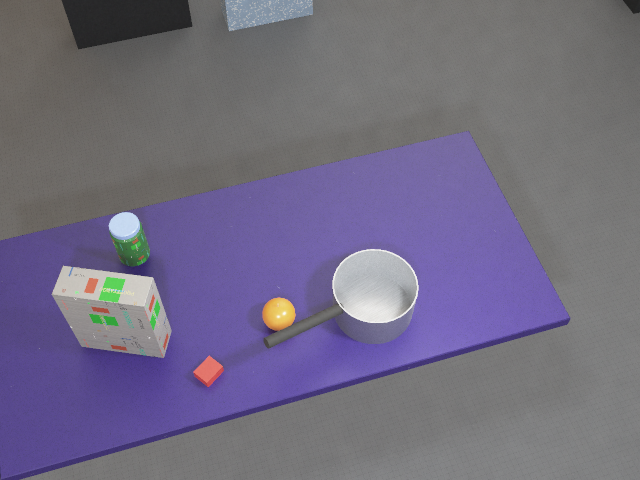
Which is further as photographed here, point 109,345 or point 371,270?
point 371,270

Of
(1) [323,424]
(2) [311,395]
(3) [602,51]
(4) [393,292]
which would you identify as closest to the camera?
(2) [311,395]

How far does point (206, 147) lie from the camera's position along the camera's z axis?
302.8cm

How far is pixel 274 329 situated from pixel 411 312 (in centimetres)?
27.6

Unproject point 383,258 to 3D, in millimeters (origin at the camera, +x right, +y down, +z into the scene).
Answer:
(131, 38, 1603)

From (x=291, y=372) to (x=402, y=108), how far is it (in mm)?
1831

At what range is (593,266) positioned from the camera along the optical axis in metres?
2.72

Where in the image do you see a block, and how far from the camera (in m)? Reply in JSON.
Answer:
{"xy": [208, 371], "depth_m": 1.516}

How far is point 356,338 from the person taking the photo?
5.144 ft

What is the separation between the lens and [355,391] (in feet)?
8.08

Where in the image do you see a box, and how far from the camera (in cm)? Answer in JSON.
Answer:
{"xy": [113, 311], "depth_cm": 141.4}

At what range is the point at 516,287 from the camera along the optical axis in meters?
1.65

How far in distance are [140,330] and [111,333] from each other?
70 millimetres

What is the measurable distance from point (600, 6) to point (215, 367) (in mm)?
2769

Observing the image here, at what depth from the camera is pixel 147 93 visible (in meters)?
3.19

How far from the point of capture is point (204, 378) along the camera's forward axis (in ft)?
4.95

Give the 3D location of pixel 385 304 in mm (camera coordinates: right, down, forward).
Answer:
(136, 134, 1618)

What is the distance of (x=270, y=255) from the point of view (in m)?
1.69

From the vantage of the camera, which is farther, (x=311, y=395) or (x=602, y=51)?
(x=602, y=51)
